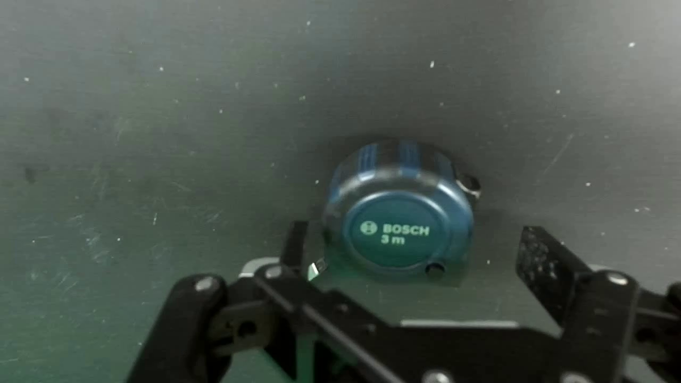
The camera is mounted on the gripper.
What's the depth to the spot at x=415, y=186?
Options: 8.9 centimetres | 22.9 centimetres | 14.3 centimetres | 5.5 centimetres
14.3 centimetres
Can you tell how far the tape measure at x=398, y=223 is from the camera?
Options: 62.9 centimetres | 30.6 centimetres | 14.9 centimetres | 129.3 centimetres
14.9 centimetres
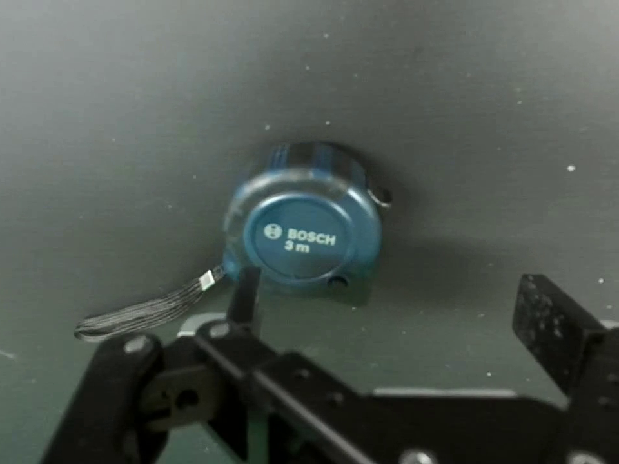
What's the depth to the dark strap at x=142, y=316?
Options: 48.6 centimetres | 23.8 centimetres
23.8 centimetres
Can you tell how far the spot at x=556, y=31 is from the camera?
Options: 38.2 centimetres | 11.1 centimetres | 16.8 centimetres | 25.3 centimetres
16.8 centimetres
